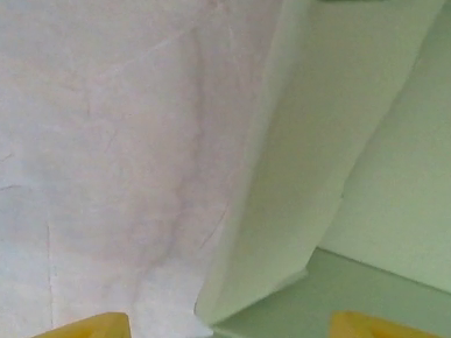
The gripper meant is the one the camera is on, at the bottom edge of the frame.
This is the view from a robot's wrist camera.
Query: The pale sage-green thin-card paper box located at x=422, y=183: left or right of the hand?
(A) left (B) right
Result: (B) right
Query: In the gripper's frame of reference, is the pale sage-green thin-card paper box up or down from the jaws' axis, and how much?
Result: 9mm up.
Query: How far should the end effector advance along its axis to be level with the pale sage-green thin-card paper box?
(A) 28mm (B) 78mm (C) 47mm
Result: (C) 47mm
